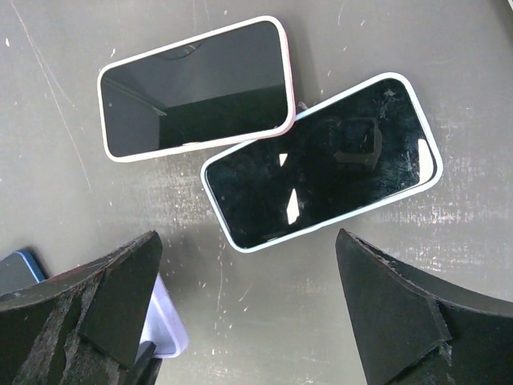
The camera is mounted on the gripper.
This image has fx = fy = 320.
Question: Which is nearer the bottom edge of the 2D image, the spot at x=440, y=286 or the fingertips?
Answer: the spot at x=440, y=286

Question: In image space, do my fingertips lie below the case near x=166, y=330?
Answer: no

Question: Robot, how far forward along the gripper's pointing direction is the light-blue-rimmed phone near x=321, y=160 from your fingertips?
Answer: approx. 6.9 cm

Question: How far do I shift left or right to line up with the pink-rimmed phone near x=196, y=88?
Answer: 3.7 cm left

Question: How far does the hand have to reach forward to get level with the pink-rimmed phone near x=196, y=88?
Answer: approx. 11.5 cm

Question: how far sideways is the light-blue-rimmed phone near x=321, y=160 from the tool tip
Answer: 4.6 cm right

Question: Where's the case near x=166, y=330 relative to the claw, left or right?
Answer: left

